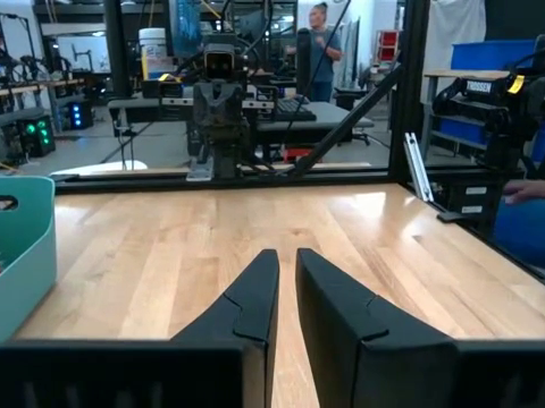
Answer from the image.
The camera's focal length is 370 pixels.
Camera-to-spot at (228,303) range, in cm? Tell me briefly.
I'd estimate 7.1 cm.
The spot at (445,152) and the spot at (44,152): distance, in cm? Tell me briefly.
They're about 469.9 cm apart.
The spot at (10,321) or the spot at (17,236): which one is farther away from the camera? Tell me briefly.
I think the spot at (17,236).
Depth difference? the spot at (44,152) vs. the spot at (324,391). Use cm. Tell me briefly.
The spot at (44,152) is farther by 441.0 cm.
How far is the spot at (445,152) from where the picture was taken, in cm? Tell me briefly.
I'd say 386.1 cm.
The spot at (261,204) is how far from the camera, in cm? Tell me briefly.
Roughly 67.3 cm.
